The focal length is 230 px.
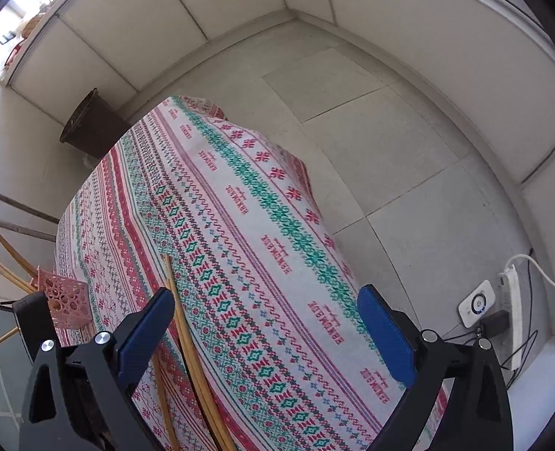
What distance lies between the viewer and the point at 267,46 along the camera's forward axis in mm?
746

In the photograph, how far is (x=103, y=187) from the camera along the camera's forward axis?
319mm

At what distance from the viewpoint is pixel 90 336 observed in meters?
0.244

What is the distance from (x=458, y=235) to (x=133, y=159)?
0.633 metres

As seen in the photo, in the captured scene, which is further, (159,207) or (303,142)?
(303,142)

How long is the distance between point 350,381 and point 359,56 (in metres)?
0.864

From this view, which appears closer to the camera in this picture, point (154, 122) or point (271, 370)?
point (271, 370)

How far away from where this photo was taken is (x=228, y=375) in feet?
0.575

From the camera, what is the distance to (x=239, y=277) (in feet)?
0.662

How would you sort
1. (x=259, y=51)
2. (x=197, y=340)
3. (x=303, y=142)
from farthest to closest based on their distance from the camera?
(x=259, y=51), (x=303, y=142), (x=197, y=340)

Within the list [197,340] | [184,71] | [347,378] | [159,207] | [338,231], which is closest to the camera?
[347,378]

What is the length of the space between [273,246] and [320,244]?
0.040 m

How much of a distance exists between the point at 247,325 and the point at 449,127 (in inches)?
25.36

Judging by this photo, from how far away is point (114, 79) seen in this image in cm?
66.6

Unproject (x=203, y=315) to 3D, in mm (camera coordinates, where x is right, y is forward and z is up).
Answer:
(-71, 201, -87)

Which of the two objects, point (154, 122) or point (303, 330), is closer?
point (303, 330)

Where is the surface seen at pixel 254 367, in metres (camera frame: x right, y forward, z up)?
(-0.018, 0.171, -0.124)

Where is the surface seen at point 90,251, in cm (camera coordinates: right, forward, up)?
(-30.6, 27.9, -4.3)

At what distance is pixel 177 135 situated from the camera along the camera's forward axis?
0.937 feet

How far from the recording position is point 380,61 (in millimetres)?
556

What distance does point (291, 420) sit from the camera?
14.6 centimetres

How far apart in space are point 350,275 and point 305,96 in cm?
58.3

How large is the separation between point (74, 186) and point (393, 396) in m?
1.162
